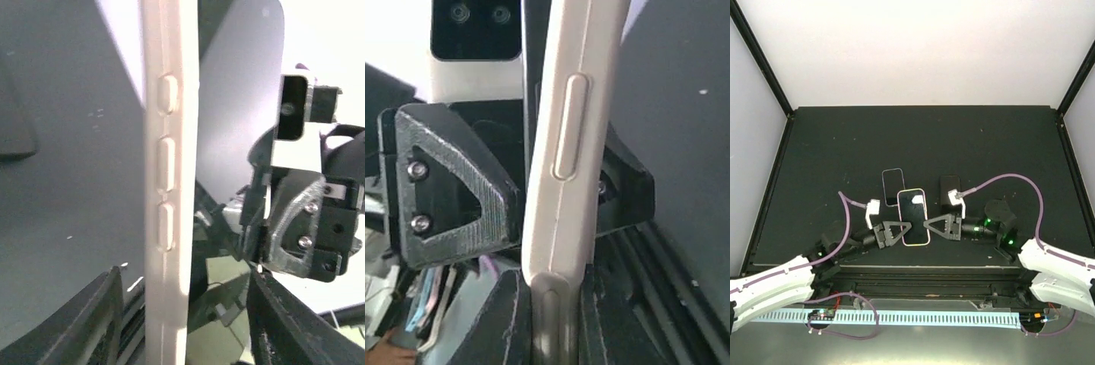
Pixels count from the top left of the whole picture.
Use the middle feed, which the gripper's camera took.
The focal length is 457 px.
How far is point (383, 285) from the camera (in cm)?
132.6
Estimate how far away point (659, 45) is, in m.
0.540
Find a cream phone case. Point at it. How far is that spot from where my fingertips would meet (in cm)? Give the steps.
Where the fingertips would meet: pixel (553, 292), depth ≈ 9.6 cm
Cream phone case: pixel (574, 28), depth ≈ 7.6 cm
Forward = object depth − fingertip depth = 7.6 − 9.6 = -2.0 cm
Right of the fingertips ≈ 0.3 cm
Down from the fingertips ≈ -5.1 cm
Distance = √(forward² + right² + down²) = √((-2.0)² + 0.3² + (-5.1)²) = 5.5 cm
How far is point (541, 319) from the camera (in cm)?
8.3
